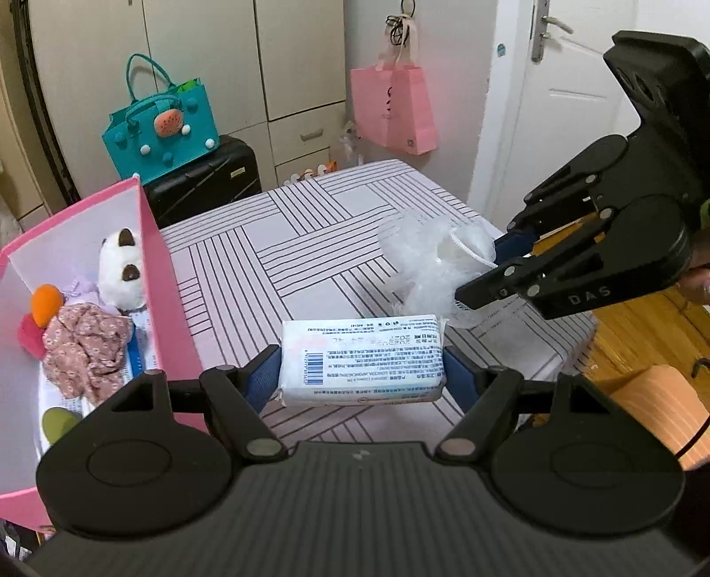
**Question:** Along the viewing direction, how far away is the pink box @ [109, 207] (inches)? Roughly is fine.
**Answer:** The camera is 11 in from the pink box @ [109, 207].

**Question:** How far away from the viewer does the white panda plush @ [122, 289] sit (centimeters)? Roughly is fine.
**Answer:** Estimated at 26 cm.

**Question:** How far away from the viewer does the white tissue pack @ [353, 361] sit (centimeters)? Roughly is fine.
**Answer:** I'd estimate 14 cm.

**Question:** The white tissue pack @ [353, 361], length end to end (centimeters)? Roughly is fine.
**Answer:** I make the white tissue pack @ [353, 361] about 7 cm.

